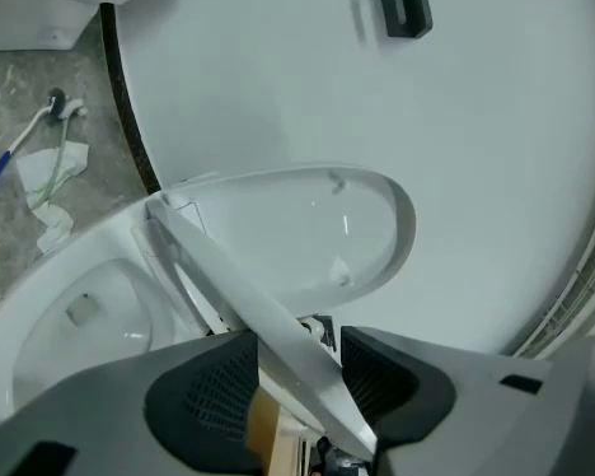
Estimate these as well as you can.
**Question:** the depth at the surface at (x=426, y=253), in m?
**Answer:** 0.722 m.

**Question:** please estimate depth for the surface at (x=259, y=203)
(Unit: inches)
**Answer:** 15.6 in.

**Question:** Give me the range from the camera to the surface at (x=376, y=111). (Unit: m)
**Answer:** 0.482 m.

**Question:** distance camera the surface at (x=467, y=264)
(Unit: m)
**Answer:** 0.722 m.

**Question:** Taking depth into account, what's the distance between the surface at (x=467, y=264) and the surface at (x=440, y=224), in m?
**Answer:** 0.306 m.

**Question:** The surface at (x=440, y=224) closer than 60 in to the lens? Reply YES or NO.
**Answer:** YES.

